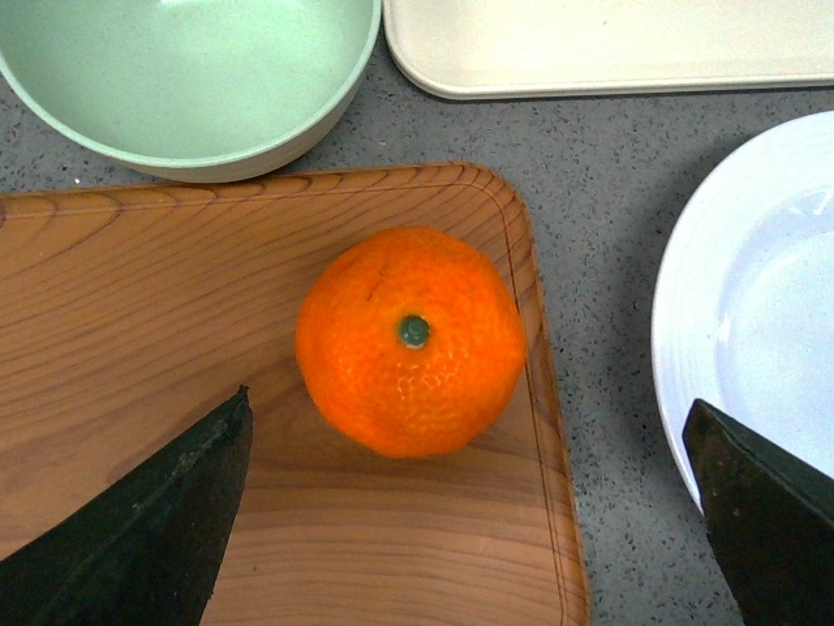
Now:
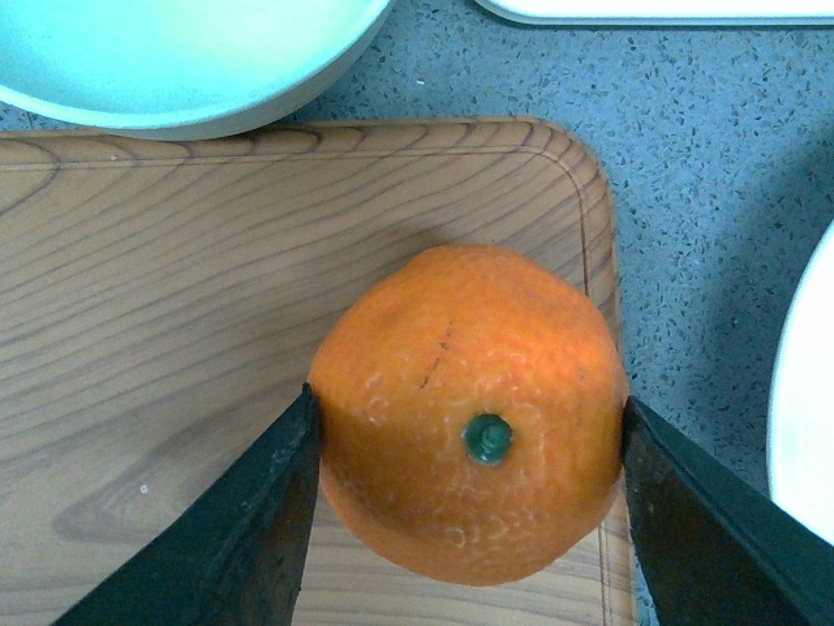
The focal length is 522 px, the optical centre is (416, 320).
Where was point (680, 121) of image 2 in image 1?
[576, 162]
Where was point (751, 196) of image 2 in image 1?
[635, 211]
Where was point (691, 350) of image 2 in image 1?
[604, 328]
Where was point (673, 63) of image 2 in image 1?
[566, 122]
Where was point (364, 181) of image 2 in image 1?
[343, 210]
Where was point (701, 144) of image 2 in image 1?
[594, 176]
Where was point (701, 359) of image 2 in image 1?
[613, 334]
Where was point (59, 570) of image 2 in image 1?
hidden
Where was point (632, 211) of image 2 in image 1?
[547, 227]
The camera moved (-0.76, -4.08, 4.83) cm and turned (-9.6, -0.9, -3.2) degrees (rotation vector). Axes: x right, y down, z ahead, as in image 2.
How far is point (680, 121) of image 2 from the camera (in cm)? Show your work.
Match in image 1: (576, 162)
Lens distortion: small
With the camera's turn undone = (576, 162) rotated by (9.6, 0.9, 3.2) degrees = (608, 70)
Parallax in x = 608 - 680 = -72 px
Pixels from centre = 608 - 416 = 192 px
Depth = (focal length × move right - pixels from centre × move ahead) / parallax = (522 × (-0.76) - 192 × 4.83) / (-72) = (-396.72 - 927.36) / (-72) = -1324.08 / (-72) = 18.4 cm
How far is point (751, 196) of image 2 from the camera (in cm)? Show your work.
Match in image 1: (635, 211)
Lens distortion: small
With the camera's turn undone = (635, 211) rotated by (9.6, 0.9, 3.2) degrees = (664, 128)
Parallax in x = 664 - 751 = -87 px
Pixels from centre = 664 - 416 = 248 px
Depth = (focal length × move right - pixels from centre × move ahead) / parallax = (522 × (-0.76) - 248 × 4.83) / (-87) = (-396.72 - 1197.84) / (-87) = -1594.56 / (-87) = 18.3 cm
